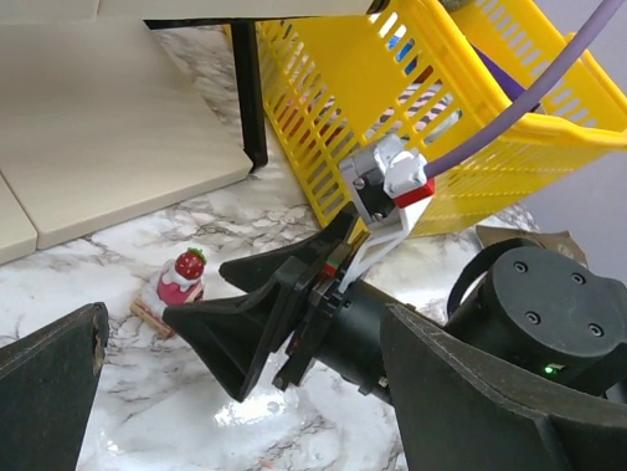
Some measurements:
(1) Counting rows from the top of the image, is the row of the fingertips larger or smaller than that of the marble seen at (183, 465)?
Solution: The row number is smaller for the fingertips.
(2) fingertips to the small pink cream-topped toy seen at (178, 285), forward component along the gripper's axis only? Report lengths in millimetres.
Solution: 132mm from the fingertips.
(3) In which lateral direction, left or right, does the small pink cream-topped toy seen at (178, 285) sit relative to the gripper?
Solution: Confirmed: left.
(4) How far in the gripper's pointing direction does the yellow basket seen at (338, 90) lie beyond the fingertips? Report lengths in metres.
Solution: 0.352m in the pointing direction.
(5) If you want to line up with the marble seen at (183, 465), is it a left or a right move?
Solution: Going by the photo, left.
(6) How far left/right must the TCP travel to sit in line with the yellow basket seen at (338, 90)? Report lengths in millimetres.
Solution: Roughly 82mm right.
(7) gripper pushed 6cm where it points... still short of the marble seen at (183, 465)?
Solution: No
